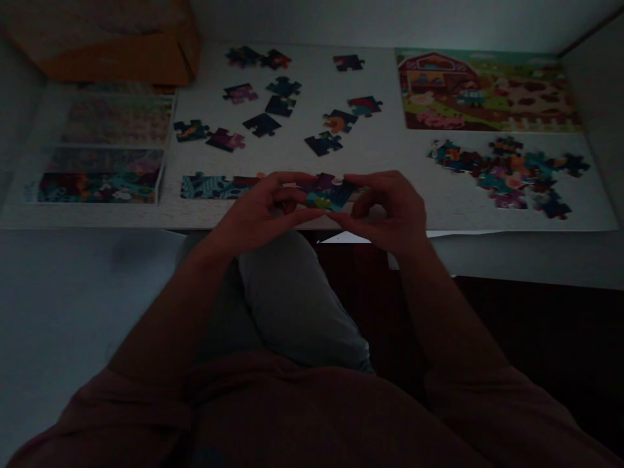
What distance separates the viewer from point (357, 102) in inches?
13.20

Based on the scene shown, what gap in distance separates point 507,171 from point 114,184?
574mm

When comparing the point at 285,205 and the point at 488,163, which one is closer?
the point at 285,205

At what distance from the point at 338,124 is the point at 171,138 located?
0.856 ft

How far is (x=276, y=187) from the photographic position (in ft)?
0.710

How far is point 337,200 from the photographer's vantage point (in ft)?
0.746

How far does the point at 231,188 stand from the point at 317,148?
15.7cm

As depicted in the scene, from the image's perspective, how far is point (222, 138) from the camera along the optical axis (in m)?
0.290

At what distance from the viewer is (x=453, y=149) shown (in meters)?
0.335

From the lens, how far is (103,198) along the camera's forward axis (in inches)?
9.77

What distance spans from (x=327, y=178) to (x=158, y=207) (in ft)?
0.779

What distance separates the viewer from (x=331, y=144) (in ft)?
1.034

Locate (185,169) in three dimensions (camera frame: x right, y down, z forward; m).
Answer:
(-0.185, -0.125, 0.274)

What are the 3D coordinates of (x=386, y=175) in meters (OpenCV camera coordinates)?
(0.076, -0.080, 0.213)

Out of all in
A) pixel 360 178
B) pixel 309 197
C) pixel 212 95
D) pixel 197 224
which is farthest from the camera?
pixel 212 95

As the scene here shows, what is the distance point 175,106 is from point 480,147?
0.492 metres

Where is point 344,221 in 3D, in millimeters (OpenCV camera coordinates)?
(36, -19, 234)

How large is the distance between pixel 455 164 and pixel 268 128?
302 millimetres

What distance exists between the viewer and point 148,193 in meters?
0.257

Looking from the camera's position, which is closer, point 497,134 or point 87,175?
point 87,175

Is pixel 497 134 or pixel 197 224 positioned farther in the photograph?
pixel 497 134

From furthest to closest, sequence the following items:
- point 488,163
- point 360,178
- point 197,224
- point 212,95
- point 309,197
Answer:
point 488,163 → point 212,95 → point 197,224 → point 309,197 → point 360,178

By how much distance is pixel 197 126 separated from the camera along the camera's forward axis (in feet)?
0.949
